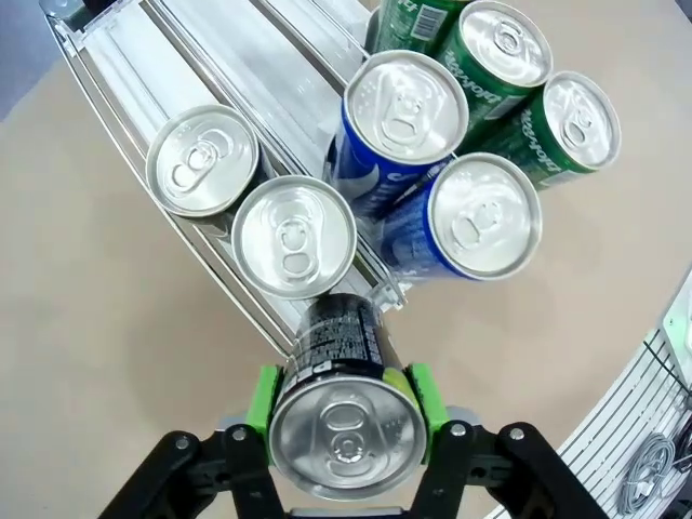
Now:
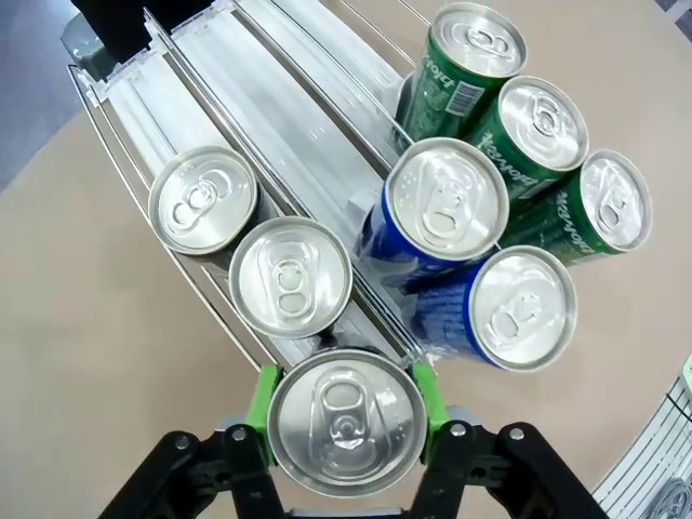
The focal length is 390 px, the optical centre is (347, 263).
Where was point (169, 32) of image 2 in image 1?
out of view
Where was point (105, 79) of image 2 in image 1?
[82, 29]
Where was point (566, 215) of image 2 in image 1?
[530, 132]
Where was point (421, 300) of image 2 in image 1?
[387, 220]
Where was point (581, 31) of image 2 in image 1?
out of view
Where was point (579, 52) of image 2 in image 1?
out of view
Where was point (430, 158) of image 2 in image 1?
[390, 69]
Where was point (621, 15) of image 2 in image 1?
out of view
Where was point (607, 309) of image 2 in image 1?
[583, 249]
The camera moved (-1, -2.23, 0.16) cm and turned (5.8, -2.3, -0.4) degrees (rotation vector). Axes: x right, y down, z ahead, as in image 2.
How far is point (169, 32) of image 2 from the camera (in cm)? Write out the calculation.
Match in image 1: out of view, so can't triangulate
Depth ≈ 30.2 cm
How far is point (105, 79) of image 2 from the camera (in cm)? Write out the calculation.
Match in image 1: (82, 29)
Lens distortion: too large to triangulate
Depth ≈ 29.1 cm
